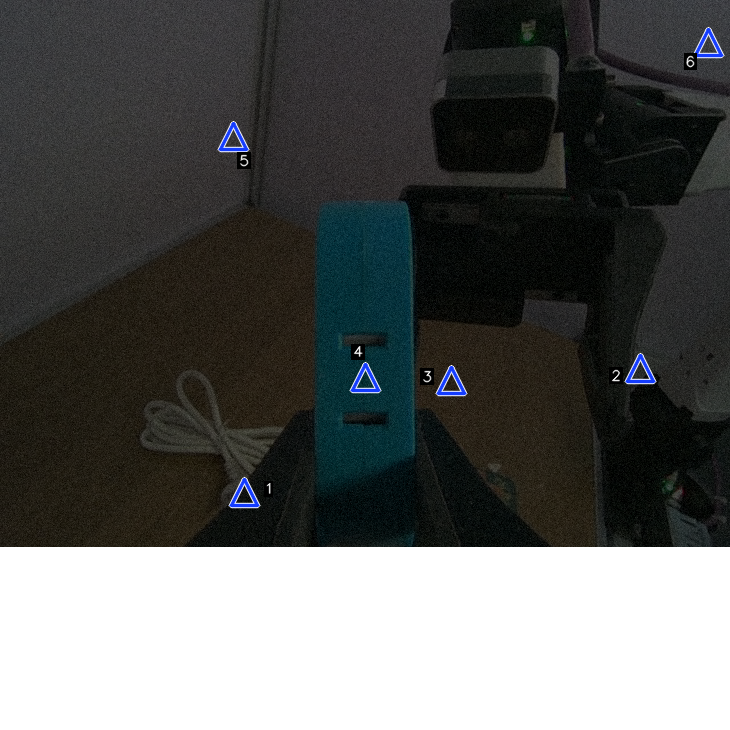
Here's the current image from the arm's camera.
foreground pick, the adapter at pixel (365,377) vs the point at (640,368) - the adapter at pixel (365,377)
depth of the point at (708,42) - 56.2 centimeters
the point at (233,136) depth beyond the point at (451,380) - 19.4 centimeters
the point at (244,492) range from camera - 6.0 centimeters
